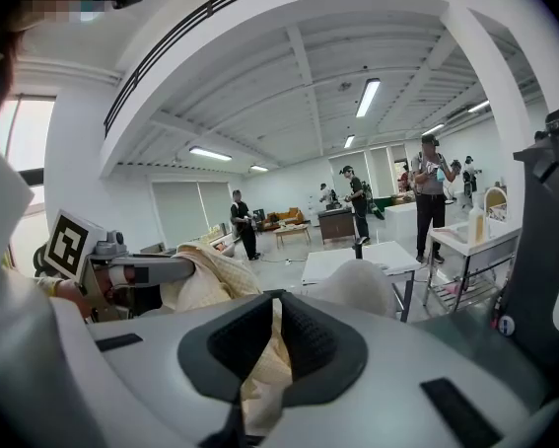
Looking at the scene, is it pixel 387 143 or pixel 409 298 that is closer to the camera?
pixel 409 298

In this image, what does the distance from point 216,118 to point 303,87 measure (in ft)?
4.847

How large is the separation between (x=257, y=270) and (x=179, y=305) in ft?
9.583

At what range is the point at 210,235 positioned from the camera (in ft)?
15.703

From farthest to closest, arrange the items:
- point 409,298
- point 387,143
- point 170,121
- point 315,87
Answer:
point 387,143, point 315,87, point 170,121, point 409,298

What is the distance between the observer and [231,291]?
175 millimetres

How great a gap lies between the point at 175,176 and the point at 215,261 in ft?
15.173

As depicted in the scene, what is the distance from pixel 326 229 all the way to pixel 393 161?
3.938 meters

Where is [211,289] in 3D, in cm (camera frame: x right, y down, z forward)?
(-8.2, 8.0, 16.4)

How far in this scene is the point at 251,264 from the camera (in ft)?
10.754

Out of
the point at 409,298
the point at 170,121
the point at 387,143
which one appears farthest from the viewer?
the point at 387,143

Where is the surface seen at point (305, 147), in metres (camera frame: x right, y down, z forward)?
(0.853, -2.535, 4.576)

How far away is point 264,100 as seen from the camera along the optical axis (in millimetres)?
1882

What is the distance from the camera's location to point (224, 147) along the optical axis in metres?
2.902

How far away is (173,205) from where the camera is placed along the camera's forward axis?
3524 mm

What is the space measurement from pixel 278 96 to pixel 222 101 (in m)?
0.810

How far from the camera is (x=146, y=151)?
2.199 m

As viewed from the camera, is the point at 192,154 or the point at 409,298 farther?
the point at 192,154

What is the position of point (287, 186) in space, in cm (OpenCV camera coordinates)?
(28.3, -132.3, 522.4)

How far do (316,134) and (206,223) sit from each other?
4.386 meters

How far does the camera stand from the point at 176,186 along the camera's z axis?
11.980 feet

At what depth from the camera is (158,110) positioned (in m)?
1.362
